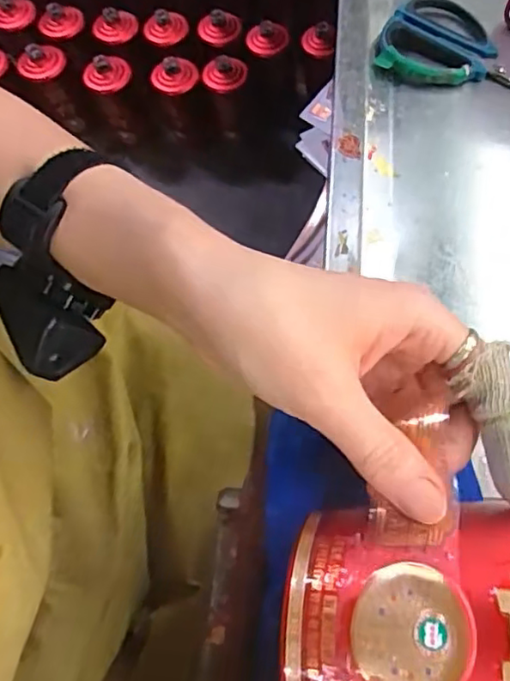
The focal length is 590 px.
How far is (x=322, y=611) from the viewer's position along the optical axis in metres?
0.211

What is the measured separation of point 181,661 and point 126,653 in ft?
0.117

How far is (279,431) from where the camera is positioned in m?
0.303

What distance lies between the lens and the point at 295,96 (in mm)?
1226

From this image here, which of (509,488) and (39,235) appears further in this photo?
(39,235)

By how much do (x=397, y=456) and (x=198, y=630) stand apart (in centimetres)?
23.1

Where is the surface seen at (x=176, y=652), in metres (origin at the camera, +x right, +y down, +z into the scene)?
(-0.039, 0.179, 0.389)

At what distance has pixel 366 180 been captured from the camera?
1.280ft

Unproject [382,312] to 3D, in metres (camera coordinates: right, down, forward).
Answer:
(0.050, -0.012, 0.218)

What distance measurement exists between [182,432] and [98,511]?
0.070 meters

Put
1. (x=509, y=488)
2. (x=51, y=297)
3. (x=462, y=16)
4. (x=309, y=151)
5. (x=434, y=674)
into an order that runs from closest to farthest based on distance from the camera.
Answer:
1. (x=434, y=674)
2. (x=509, y=488)
3. (x=51, y=297)
4. (x=462, y=16)
5. (x=309, y=151)

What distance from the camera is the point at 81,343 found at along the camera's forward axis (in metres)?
0.316

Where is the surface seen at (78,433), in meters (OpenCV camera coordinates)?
(-0.106, 0.055, 0.418)

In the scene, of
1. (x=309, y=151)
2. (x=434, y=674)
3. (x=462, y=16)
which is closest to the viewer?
(x=434, y=674)

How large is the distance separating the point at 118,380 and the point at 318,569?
0.808ft

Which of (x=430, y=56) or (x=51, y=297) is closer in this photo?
(x=51, y=297)

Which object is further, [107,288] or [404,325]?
[107,288]

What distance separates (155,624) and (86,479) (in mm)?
96

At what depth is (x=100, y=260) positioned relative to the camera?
278mm

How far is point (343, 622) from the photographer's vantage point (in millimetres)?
207

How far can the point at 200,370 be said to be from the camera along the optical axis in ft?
1.418

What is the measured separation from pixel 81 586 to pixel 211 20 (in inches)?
39.16

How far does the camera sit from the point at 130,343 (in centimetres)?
49.4
